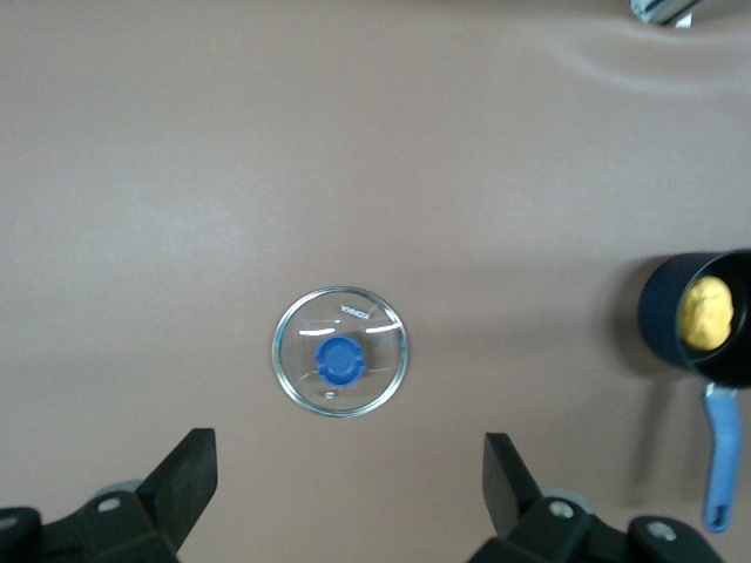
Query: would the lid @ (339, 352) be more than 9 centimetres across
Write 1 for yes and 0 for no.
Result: 1
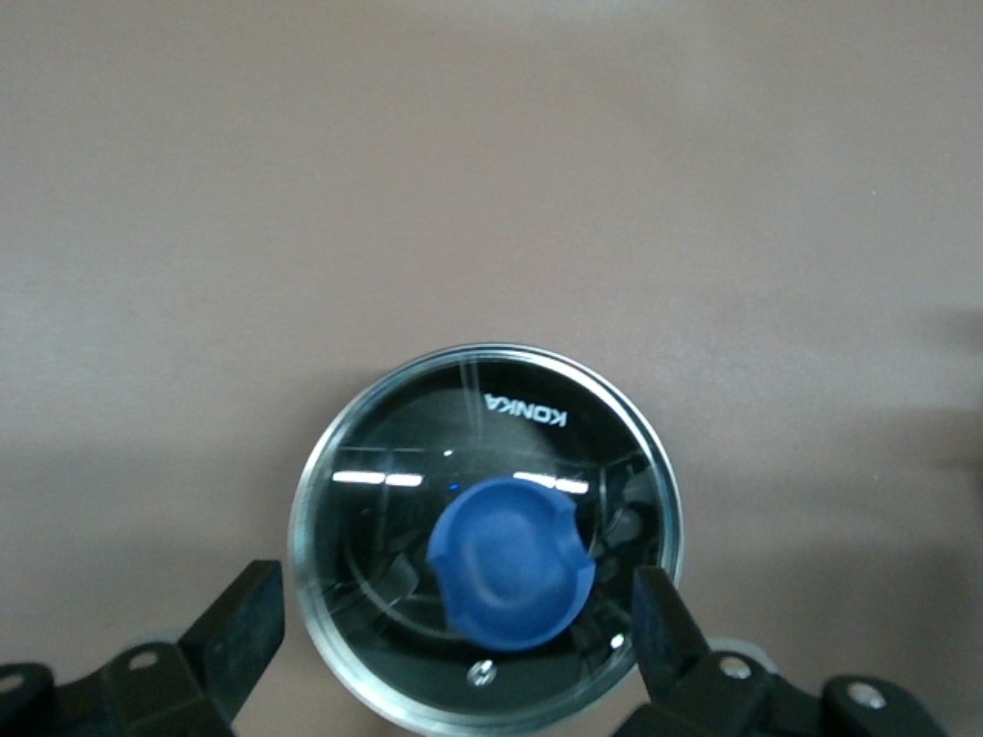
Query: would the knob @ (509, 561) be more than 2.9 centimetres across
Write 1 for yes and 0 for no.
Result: 1
